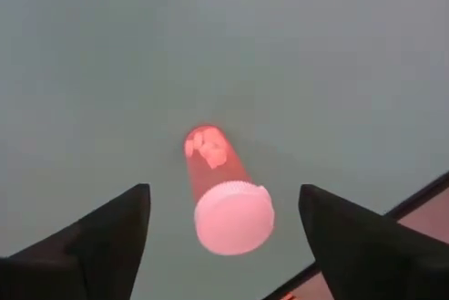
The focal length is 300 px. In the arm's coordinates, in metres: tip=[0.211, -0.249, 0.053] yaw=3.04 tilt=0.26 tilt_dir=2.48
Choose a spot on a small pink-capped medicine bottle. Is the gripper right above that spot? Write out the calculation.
Small pink-capped medicine bottle: at (226, 201)
Spot straight below the gripper: (226, 196)
Error right in the picture ≈ -0.006 m
Error up in the picture ≈ 0.012 m
Picture right, in the arm's axes = (cos(yaw), sin(yaw)) = (cos(3.04), sin(3.04)) = (-0.995, 0.101)
Picture up, in the arm's axes = (-sin(yaw), cos(yaw)) = (-0.101, -0.995)
Move = error right · picture right + error up · picture up = -0.006 · (-0.995, 0.101) + 0.012 · (-0.101, -0.995) = (0.005, -0.013) m
New position = tip + move = (0.211, -0.249) + (0.005, -0.013) = (0.216, -0.262) m
Length of the move = √(0.005² + (-0.013)²) = 0.014 m
Lined up (within 0.02 m)? 0.014 < 0.02, so yes
